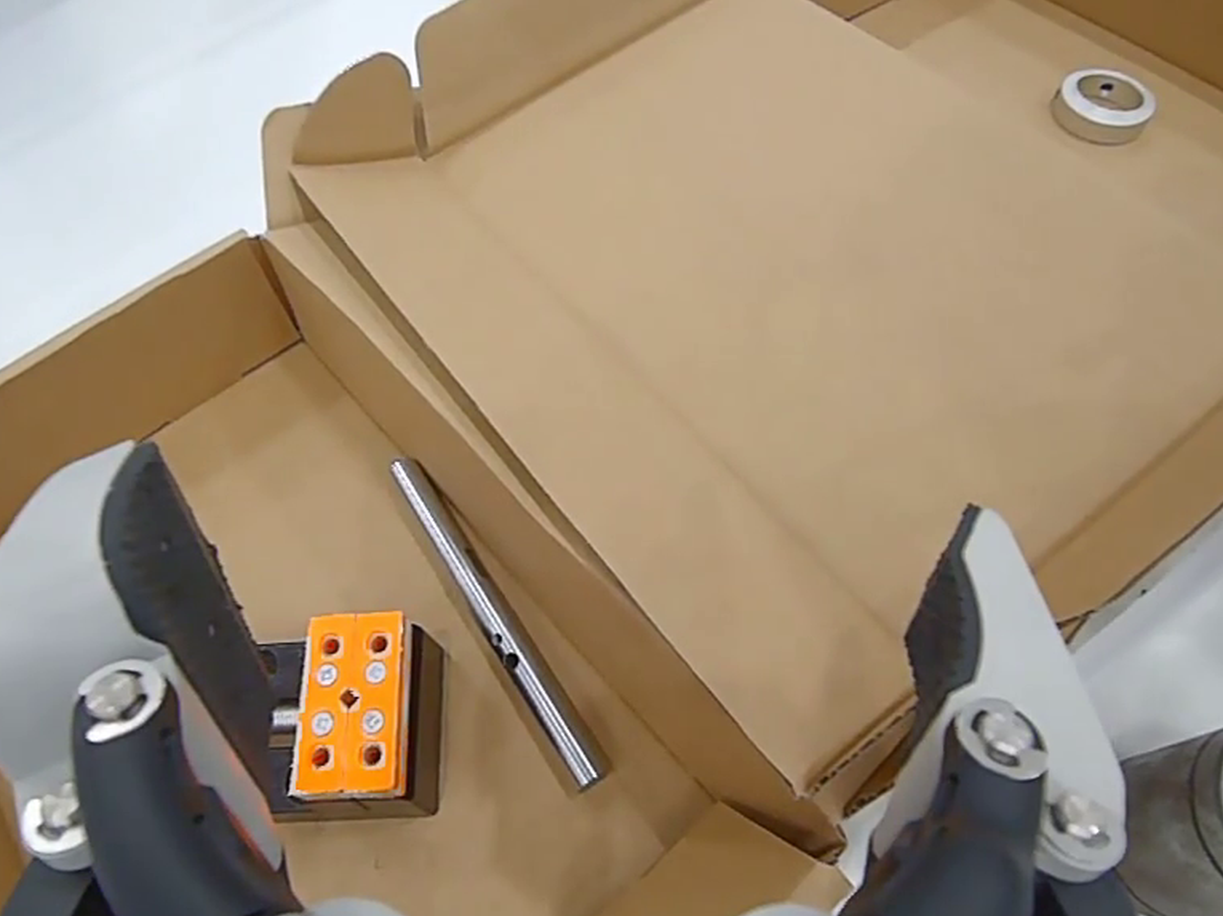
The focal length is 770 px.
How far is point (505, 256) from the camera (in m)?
0.322
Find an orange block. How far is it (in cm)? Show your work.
Pixel: (352, 705)
Edges: (350, 614), (350, 796)
Size in the image = 796 − 614 = 182 px
Physical size ≈ 5.6 cm
Depth = focal length × physical size / size in the image = 770 × 5.6 / 182 = 23.7 cm
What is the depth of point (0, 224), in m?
1.521
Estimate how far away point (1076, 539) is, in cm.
23.3
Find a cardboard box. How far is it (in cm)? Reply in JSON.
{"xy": [771, 266], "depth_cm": 30.3}
